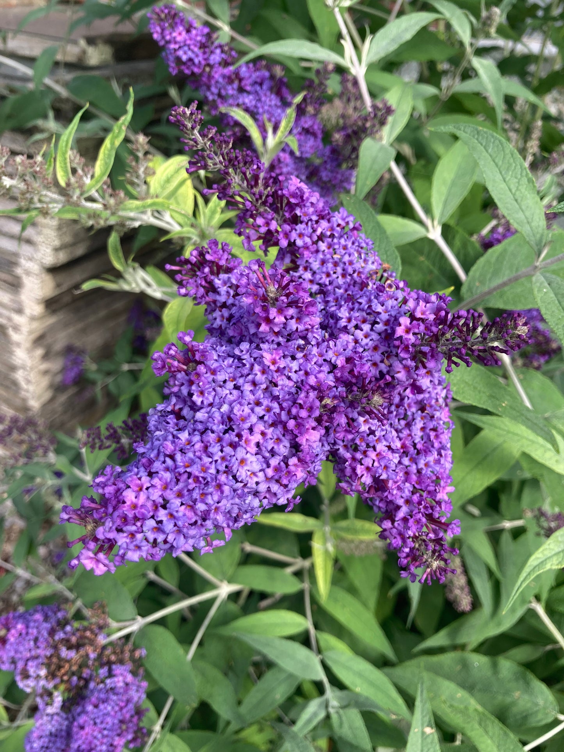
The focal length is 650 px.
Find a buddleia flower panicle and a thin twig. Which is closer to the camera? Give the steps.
Buddleia flower panicle: pixel (290, 386), depth ~ 27.2 cm
Thin twig: pixel (173, 610), depth ~ 44.3 cm
Compare the depths: 27.2 < 44.3
Closer: buddleia flower panicle
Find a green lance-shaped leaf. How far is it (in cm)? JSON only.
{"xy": [491, 686], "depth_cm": 39.6}
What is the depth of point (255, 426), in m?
0.27
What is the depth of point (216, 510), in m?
0.26
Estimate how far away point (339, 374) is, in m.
0.28
